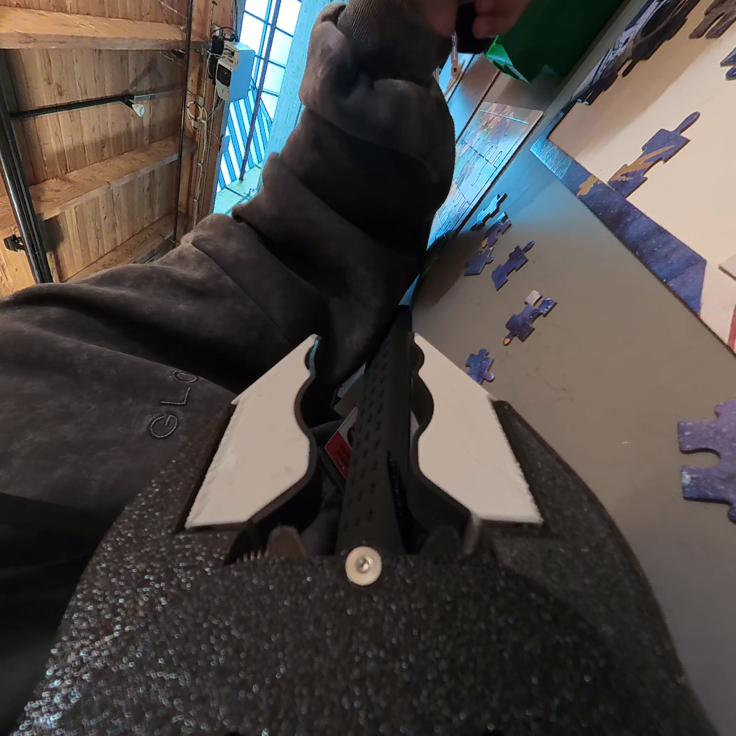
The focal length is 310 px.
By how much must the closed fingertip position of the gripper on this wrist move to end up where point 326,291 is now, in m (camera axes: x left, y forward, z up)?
(0.051, 0.228, 0.079)

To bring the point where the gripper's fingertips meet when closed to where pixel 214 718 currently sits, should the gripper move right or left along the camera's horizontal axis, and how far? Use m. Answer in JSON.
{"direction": "left", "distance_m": 0.018}

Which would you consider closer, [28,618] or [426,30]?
[28,618]

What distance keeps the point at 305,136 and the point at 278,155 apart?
0.156 feet

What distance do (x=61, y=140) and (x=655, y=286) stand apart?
4705 mm

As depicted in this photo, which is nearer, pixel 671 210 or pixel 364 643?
pixel 364 643

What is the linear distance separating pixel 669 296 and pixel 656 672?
149mm

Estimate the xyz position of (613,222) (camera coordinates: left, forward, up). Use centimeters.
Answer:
(-14.3, 17.9, 8.4)

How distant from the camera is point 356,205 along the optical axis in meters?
0.33

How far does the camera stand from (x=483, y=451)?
0.08 m

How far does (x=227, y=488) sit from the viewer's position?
0.224 ft

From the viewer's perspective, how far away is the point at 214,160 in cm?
495.7

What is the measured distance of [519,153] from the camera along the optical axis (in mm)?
329

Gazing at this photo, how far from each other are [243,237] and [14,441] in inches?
10.26

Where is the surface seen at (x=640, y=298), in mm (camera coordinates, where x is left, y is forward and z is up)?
(-129, 146, 33)

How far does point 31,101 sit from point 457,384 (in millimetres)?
4361

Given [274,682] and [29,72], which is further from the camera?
[29,72]

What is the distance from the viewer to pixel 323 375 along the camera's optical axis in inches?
15.86

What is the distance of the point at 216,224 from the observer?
0.35 m

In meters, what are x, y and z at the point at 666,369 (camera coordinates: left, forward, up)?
(-0.120, 0.124, -0.001)

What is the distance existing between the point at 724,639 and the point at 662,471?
1.84 inches

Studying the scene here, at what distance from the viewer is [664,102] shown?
18.2 cm

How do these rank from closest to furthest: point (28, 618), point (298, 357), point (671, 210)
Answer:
1. point (298, 357)
2. point (671, 210)
3. point (28, 618)

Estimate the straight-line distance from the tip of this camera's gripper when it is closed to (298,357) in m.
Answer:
0.05

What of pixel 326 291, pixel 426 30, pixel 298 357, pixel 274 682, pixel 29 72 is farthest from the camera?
pixel 29 72

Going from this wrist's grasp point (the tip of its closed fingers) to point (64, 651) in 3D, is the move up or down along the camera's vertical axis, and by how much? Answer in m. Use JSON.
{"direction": "down", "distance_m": 0.057}

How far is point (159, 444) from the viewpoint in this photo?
250 millimetres
